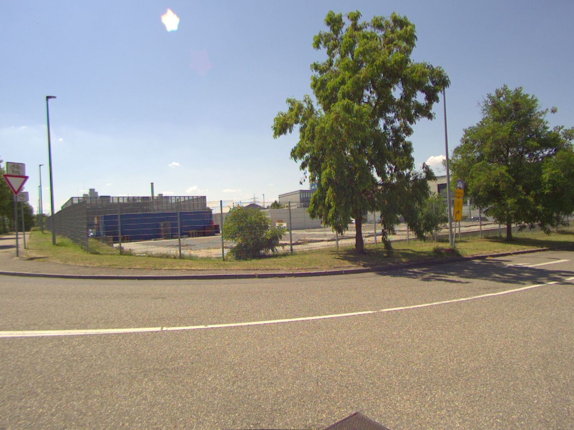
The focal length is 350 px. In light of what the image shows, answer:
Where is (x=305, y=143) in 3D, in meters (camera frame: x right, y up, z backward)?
(0.61, 2.25, -11.69)

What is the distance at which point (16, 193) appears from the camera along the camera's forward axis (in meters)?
12.7

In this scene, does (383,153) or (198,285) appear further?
(383,153)

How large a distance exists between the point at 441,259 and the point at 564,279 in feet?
12.7

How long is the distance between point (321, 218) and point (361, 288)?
6.69 metres

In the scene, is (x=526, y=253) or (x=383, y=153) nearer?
(x=383, y=153)

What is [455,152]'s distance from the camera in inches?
886

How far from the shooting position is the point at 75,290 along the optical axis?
855cm

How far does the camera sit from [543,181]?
18.8 meters

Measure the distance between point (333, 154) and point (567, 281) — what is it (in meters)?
7.25

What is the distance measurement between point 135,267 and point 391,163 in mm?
9069

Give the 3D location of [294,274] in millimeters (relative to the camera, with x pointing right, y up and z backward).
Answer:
(201, -1626, -10019)

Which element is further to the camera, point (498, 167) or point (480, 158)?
point (480, 158)

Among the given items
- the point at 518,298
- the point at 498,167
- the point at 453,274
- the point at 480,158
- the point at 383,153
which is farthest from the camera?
the point at 480,158

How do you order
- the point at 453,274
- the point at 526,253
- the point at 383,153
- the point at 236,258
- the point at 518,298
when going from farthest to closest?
the point at 526,253 > the point at 236,258 > the point at 383,153 > the point at 453,274 > the point at 518,298

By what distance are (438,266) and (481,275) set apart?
1.86m

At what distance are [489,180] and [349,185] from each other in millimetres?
12536

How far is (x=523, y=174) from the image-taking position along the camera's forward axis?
21862 millimetres

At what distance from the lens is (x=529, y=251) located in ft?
56.8

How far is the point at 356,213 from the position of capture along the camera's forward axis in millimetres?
13281

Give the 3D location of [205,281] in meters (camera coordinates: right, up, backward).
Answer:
(-2.09, -1.61, -8.89)

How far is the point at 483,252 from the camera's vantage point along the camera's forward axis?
1560 centimetres

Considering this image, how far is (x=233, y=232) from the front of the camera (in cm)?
1297
